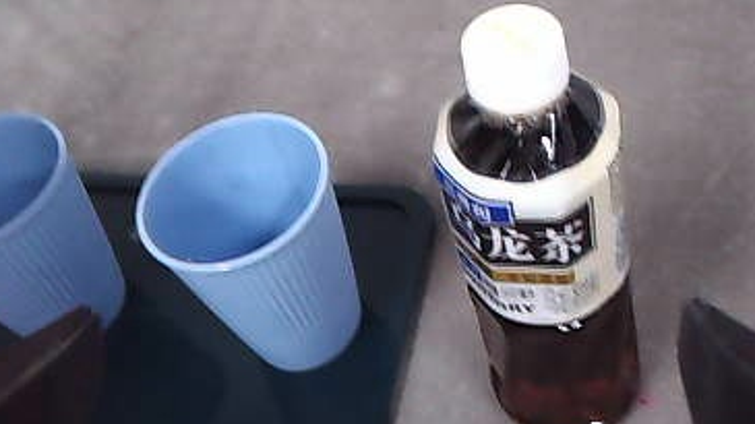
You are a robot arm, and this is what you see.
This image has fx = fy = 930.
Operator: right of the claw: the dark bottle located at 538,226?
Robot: Yes.
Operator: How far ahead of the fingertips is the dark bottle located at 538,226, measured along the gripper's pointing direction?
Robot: Approx. 14.9 centimeters.
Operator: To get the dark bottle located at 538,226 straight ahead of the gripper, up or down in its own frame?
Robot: Down.
